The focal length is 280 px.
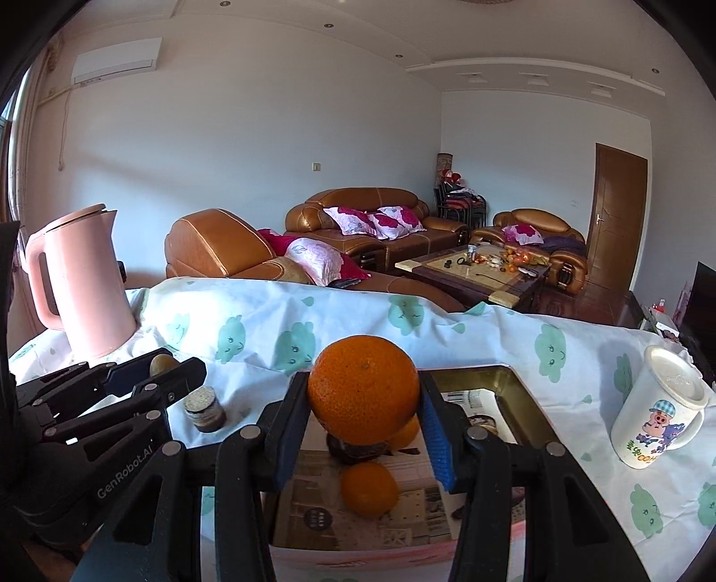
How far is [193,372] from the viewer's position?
13.2 cm

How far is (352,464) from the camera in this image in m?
0.165

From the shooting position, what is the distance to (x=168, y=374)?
4.56 inches

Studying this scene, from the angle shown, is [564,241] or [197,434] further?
[564,241]

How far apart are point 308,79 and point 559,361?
3168 mm

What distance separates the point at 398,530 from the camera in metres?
0.135

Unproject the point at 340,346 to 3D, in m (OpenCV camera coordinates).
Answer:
(-0.009, 0.016, 0.112)

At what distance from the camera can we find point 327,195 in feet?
8.524

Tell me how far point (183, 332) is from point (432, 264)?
5.195 ft

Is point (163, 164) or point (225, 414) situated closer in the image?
point (225, 414)

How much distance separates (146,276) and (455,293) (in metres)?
2.340

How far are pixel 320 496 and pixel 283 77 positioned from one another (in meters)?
3.062

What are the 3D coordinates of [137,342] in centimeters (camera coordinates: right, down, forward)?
(-32.3, 4.9, 29.8)

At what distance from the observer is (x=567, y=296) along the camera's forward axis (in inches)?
98.66

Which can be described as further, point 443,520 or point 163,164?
point 163,164

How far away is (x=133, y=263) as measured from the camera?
1.648 meters

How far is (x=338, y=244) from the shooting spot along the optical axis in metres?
2.053

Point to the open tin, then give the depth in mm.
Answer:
(519,399), 205 mm
